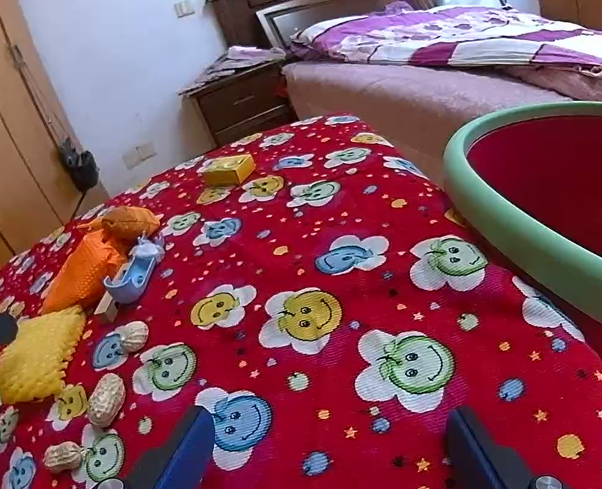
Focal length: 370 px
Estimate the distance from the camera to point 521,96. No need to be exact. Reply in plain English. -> The distance between the camera and point 521,96 comes out to 661 mm.
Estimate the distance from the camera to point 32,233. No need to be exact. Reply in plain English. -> The distance between the camera and point 32,233 comes out to 903 mm.
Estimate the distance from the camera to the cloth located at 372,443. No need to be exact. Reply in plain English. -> The distance between the camera and the cloth located at 372,443 comes out to 109 mm.
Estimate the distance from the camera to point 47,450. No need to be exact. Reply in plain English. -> The distance between the camera and point 47,450 comes out to 135 mm.
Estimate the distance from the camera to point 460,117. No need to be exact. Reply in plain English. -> The distance between the camera and point 460,117 comes out to 721 mm.
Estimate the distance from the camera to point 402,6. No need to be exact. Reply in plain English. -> The distance between the camera and point 402,6 comes out to 1839 mm.
